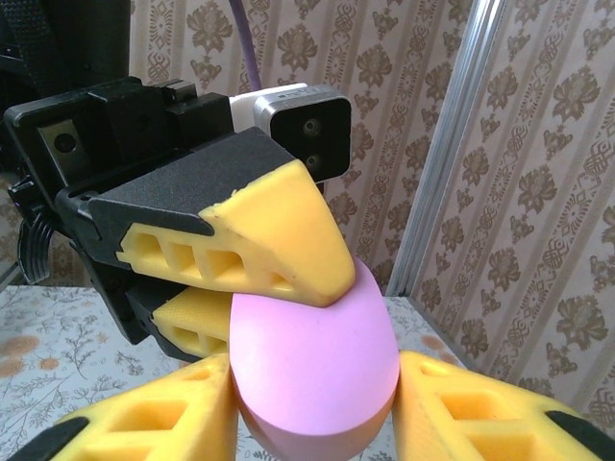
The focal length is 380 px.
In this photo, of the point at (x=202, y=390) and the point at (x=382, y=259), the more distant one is the point at (x=382, y=259).
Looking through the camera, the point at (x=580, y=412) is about 46.9 centimetres away.
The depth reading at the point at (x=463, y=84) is 69.3 centimetres.
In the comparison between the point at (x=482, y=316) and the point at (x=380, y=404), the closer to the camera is the point at (x=380, y=404).
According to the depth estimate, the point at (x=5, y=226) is 61.1 centimetres from the camera.
